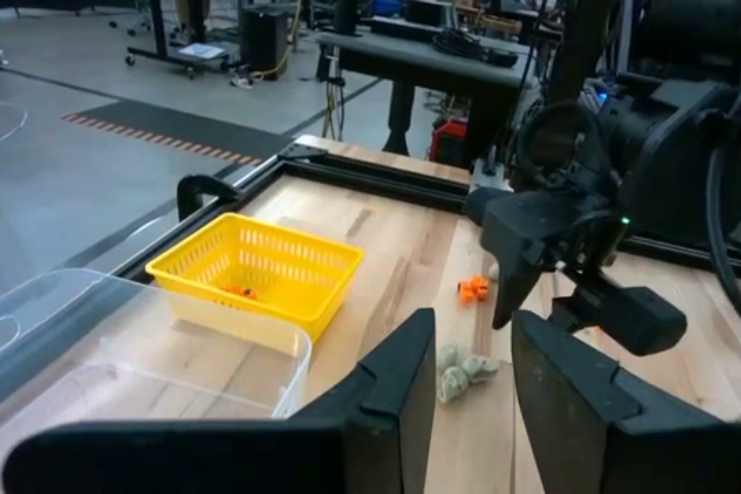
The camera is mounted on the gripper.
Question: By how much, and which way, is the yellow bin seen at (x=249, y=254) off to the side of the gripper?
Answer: 8.0 inches to the left

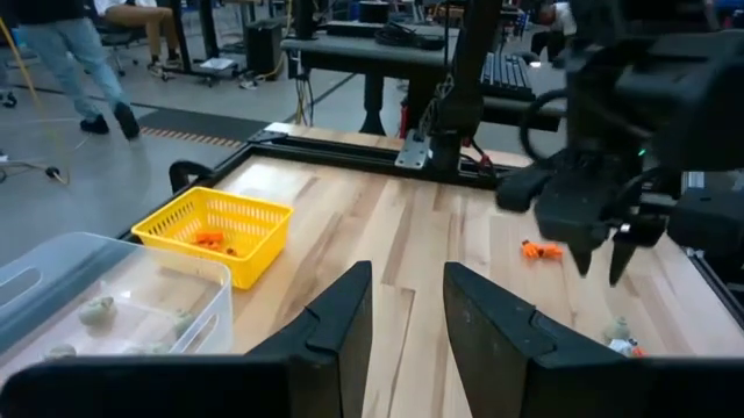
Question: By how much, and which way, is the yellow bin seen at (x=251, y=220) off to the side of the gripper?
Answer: 6.9 inches to the left

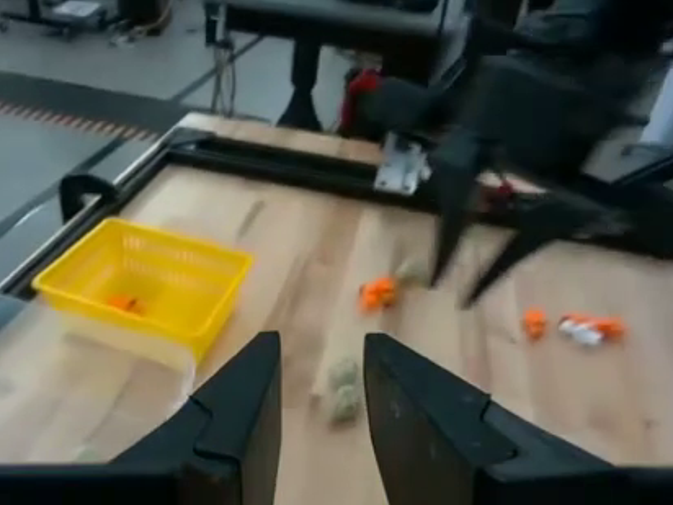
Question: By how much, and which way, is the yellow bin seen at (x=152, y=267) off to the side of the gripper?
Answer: 5.1 inches to the left

